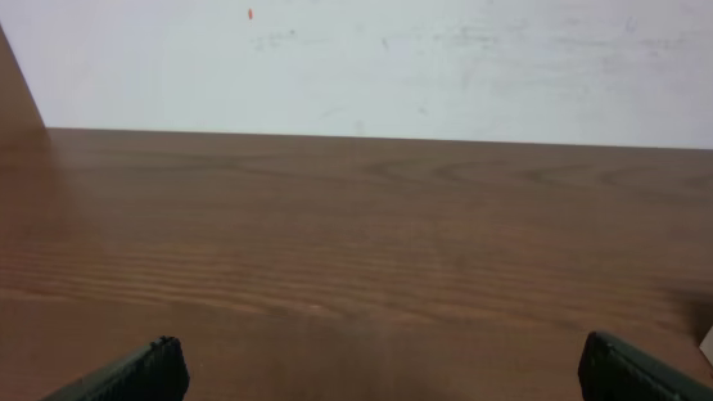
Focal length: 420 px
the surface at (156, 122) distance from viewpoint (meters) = 0.646
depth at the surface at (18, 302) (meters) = 0.341
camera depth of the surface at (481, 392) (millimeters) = 261
